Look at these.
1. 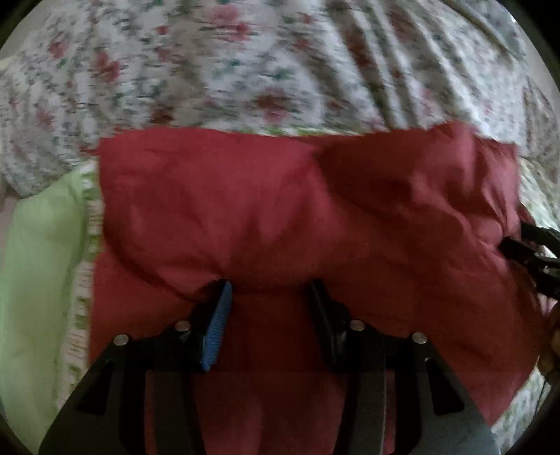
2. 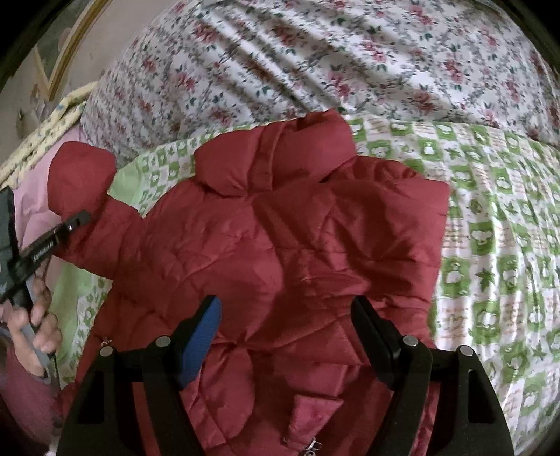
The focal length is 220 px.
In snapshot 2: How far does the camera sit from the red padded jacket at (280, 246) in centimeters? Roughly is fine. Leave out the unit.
21
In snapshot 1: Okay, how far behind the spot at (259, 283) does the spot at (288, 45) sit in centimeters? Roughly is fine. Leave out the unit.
4
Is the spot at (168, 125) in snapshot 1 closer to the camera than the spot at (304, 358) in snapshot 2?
No.
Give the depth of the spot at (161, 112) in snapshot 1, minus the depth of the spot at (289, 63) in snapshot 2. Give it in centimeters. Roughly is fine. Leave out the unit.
-5
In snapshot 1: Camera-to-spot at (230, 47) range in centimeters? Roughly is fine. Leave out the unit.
15
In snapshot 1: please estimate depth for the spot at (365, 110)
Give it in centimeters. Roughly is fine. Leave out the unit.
22
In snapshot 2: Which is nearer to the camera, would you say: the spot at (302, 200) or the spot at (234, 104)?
spot at (302, 200)
